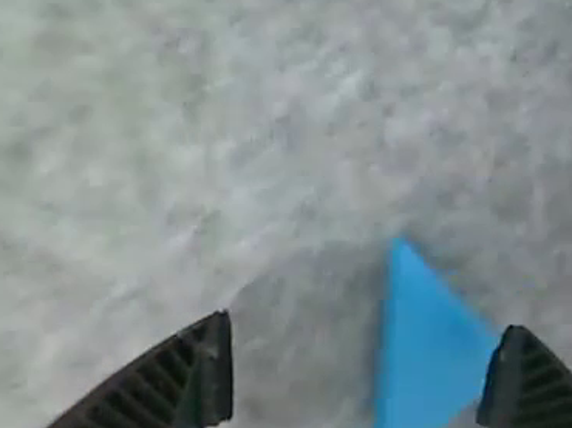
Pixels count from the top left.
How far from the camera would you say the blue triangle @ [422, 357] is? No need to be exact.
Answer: 13 centimetres
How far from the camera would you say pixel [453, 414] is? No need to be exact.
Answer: 14 centimetres
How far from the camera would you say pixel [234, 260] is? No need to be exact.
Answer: 13 centimetres
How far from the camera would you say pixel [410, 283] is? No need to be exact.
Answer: 13 centimetres
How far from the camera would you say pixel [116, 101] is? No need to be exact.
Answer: 12 centimetres
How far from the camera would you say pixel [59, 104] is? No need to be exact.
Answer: 11 centimetres
